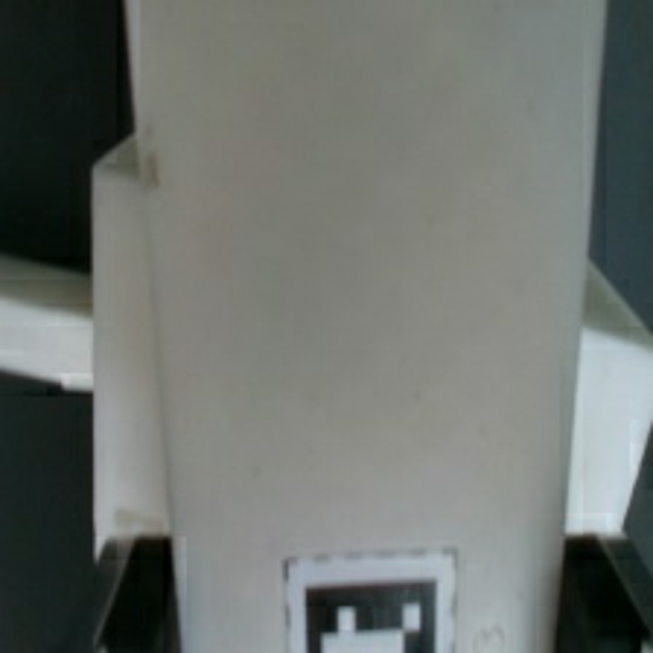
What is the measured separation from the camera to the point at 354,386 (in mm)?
72

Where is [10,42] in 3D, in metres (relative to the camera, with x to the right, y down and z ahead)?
(-0.151, -0.074, 0.216)

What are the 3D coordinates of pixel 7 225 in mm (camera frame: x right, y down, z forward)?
(-163, -27, 232)

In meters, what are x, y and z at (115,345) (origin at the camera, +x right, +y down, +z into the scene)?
(-0.055, 0.003, 0.117)

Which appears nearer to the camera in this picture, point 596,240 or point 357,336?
point 357,336

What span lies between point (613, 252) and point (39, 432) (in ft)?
0.976

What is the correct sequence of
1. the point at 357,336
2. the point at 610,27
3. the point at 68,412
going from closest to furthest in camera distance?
the point at 357,336 < the point at 610,27 < the point at 68,412

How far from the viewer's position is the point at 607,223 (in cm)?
22.3

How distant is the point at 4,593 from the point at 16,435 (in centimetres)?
6.0

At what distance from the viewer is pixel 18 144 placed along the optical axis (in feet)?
0.737

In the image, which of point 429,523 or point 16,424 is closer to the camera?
point 429,523

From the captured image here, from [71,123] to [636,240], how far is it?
27.6 cm

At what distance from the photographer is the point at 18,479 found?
9.83 inches

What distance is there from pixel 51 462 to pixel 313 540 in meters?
0.228

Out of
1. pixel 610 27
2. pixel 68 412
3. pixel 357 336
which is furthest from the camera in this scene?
pixel 68 412

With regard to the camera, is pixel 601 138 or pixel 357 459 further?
pixel 601 138

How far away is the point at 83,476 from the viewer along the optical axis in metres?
0.249

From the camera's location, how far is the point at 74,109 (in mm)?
222

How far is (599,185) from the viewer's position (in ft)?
0.721

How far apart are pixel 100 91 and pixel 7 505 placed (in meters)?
0.140

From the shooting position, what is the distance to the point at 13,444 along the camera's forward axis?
0.246m

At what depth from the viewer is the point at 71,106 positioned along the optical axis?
22.2 centimetres

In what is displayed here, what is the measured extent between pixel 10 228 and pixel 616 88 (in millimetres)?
295
